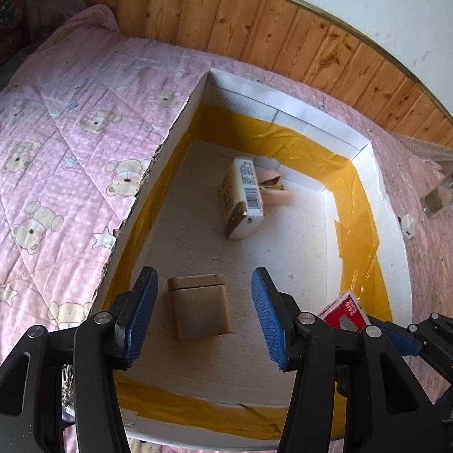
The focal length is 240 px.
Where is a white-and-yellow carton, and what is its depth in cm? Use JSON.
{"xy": [244, 197], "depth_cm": 22.5}
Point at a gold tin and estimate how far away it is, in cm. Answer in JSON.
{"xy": [200, 306], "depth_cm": 17.2}
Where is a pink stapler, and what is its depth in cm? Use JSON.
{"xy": [276, 189], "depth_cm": 28.9}
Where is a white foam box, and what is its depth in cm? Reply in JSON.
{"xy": [313, 123], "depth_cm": 24.1}
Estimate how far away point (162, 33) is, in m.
0.49
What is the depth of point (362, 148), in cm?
24.6
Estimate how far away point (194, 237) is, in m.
0.25
